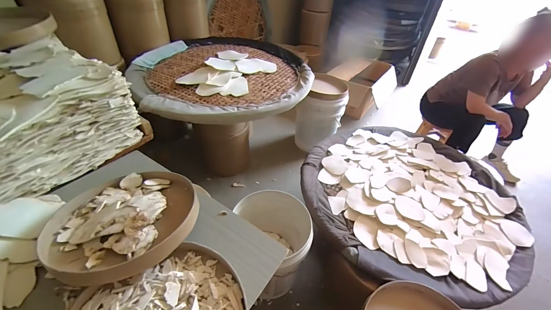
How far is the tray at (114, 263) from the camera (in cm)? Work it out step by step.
Edge pixels: (39, 261), (196, 196)
Actual size ≈ 38.7 cm
Size in pixels = √((196 − 39)² + (261 − 196)²) = 170 px
Focal length ≈ 240 px
Depth = focal length × actual size / size in pixels = 240 × 38.7 / 170 = 54.6 cm
